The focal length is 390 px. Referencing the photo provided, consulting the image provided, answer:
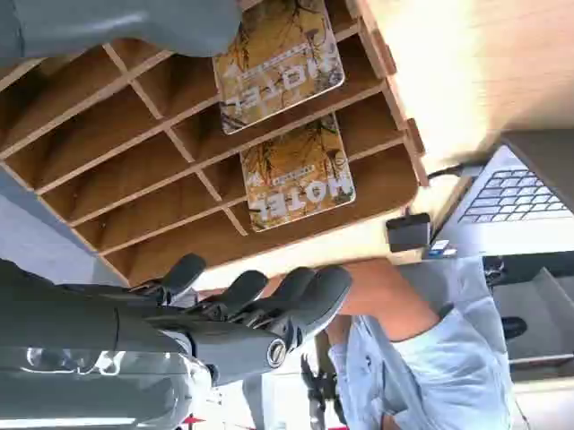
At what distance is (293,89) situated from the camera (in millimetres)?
145

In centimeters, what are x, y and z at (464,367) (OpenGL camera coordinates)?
(22.7, -19.6, -49.8)

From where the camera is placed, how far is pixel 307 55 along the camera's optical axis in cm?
14.5

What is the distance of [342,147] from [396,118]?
0.086 ft

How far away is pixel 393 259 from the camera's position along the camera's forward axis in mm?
547

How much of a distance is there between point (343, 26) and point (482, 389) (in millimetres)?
511

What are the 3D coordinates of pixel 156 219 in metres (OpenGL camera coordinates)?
(-0.075, -0.003, -0.221)

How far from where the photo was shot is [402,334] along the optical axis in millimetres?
507

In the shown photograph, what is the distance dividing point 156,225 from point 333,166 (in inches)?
4.26

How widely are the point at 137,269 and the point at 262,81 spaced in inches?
6.45

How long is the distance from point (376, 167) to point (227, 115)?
0.083 m

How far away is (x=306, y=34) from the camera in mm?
147

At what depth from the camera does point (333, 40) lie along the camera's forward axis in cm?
14.1

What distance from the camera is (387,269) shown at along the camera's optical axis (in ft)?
1.719

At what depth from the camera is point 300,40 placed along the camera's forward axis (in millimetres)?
148

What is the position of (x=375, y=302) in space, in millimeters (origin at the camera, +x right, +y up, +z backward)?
(115, -114, -509)

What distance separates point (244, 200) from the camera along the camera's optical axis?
0.198 m
